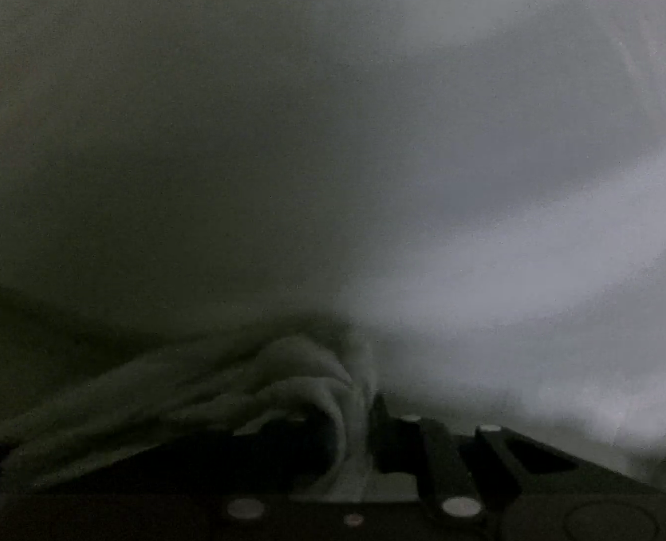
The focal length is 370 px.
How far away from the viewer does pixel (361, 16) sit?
around 4.0 inches
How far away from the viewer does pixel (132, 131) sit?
around 5.2 inches
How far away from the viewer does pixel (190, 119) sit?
around 5.1 inches
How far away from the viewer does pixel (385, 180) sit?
around 5.4 inches
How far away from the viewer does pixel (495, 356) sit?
around 7.3 inches
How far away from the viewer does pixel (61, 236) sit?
around 6.5 inches
